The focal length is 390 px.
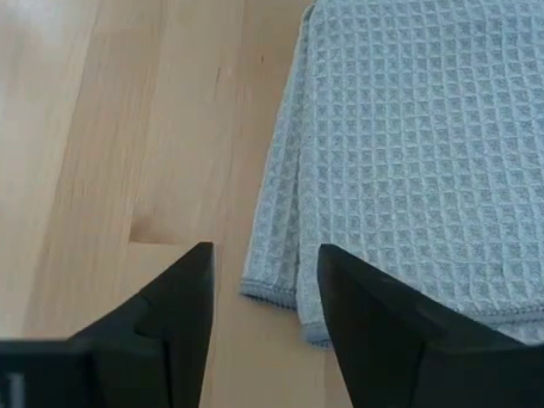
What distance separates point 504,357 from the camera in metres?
0.046

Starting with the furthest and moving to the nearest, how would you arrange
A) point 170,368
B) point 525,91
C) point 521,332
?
point 525,91
point 521,332
point 170,368

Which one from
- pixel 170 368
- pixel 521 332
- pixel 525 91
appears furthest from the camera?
pixel 525 91

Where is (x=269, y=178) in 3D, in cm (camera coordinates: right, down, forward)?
(-0.2, -1.3, 19.2)

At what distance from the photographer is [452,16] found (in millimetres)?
213

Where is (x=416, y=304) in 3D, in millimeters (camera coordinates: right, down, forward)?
(26, 18, 74)

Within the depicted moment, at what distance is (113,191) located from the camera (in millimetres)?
196

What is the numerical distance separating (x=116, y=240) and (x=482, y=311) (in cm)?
16.4

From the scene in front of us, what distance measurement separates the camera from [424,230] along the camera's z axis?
17.8 cm

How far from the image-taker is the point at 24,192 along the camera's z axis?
200 mm

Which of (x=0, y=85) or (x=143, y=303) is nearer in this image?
(x=143, y=303)

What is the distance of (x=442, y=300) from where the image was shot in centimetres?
16.3

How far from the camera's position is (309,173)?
0.620 feet

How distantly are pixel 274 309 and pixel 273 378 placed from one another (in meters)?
0.028

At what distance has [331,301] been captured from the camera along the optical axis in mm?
97

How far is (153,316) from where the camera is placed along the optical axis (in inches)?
2.54

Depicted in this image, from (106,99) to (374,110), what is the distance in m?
0.147

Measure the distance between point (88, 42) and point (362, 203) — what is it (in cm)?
19.0

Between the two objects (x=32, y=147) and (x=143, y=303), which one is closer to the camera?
(x=143, y=303)

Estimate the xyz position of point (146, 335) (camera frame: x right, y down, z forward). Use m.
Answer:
(-0.019, 0.020, 0.059)

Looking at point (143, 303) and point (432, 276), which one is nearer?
point (143, 303)

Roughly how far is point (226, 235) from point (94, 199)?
73 mm

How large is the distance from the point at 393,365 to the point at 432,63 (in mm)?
181
